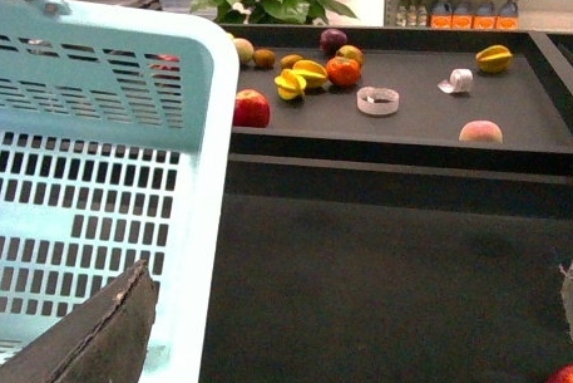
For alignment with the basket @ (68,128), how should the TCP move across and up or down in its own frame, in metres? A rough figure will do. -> Move the gripper 0.24 metres left and 0.14 metres down.
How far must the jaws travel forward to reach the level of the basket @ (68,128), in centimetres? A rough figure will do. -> Around 35 centimetres forward.
